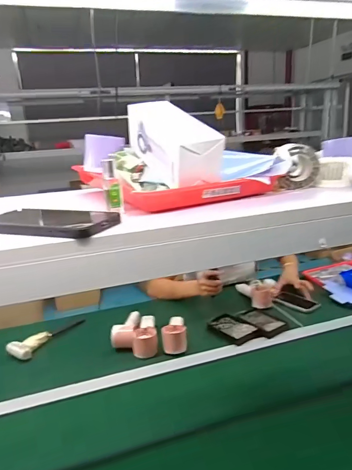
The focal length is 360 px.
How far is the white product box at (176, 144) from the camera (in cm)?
51.3
